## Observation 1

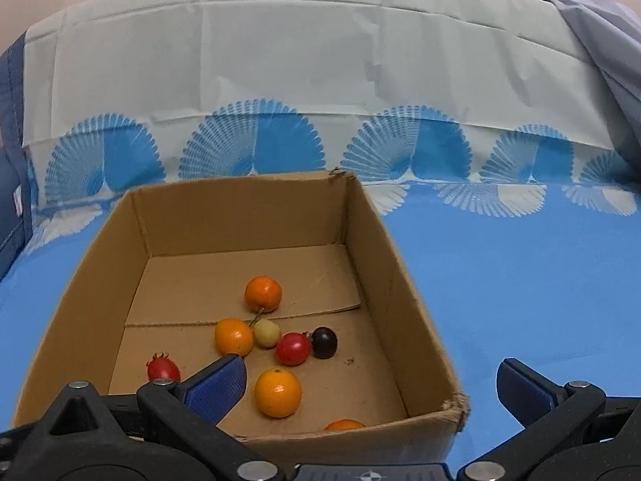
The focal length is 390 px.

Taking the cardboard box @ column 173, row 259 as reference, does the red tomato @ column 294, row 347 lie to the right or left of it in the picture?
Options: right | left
right
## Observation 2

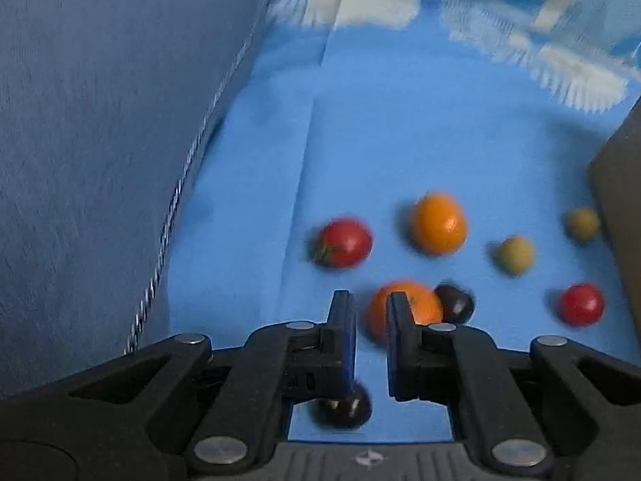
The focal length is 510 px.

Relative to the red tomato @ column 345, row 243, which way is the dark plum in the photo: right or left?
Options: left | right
right
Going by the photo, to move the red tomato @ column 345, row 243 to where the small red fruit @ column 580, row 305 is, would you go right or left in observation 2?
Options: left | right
right
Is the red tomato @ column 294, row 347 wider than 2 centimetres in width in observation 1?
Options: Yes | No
Yes
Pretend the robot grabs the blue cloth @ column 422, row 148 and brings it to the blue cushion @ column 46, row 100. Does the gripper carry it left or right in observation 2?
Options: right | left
left
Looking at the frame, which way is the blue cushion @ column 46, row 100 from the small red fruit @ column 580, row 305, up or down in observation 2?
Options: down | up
up
